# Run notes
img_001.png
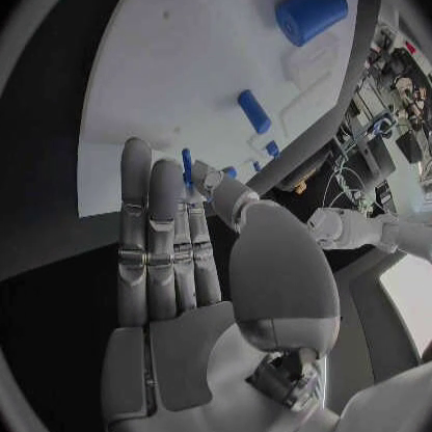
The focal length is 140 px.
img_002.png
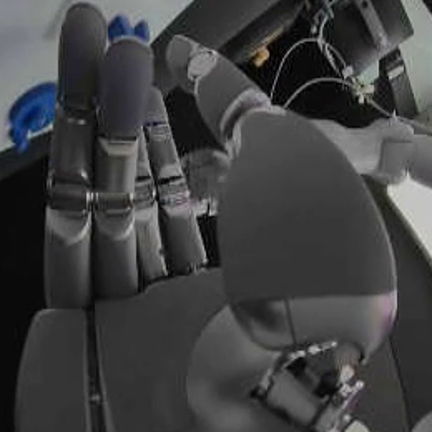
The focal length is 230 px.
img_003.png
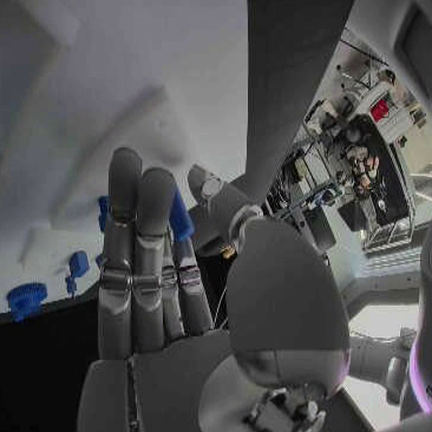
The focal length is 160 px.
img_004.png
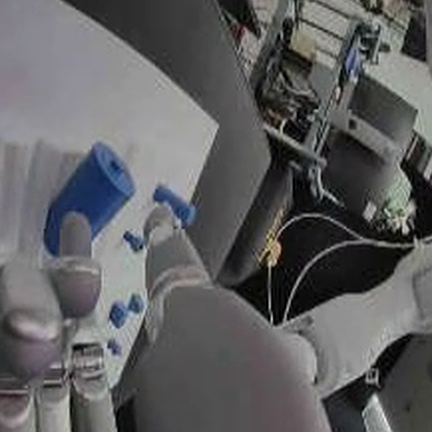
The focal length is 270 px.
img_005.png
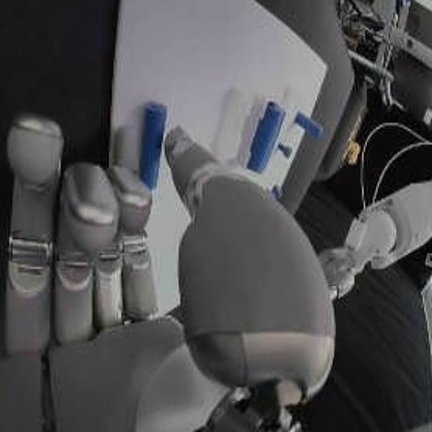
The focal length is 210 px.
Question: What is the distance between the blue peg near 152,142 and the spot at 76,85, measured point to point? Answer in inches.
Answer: ~2.2 inches.

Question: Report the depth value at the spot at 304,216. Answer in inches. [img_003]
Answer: ~45.1 inches.

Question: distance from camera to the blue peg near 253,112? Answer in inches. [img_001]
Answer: ~4.6 inches.

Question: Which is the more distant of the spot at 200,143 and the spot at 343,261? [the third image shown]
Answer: The spot at 343,261.

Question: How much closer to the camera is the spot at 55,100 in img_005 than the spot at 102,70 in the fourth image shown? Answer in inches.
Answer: 3.2 inches.

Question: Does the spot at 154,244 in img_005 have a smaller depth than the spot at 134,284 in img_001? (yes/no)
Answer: No.

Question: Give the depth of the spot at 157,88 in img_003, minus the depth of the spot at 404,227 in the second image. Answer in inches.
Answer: -64.2 inches.

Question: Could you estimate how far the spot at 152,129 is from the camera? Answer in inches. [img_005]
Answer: ~4.9 inches.

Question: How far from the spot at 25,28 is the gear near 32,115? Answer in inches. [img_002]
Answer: ~4.1 inches.

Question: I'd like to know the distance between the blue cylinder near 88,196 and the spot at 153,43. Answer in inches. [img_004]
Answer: ~4.8 inches.

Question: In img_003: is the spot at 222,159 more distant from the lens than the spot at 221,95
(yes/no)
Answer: Yes.

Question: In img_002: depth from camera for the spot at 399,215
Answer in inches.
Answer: ~69.2 inches.

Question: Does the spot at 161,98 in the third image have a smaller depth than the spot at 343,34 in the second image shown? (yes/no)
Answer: Yes.

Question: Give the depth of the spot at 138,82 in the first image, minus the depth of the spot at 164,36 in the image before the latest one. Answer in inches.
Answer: -5.5 inches.

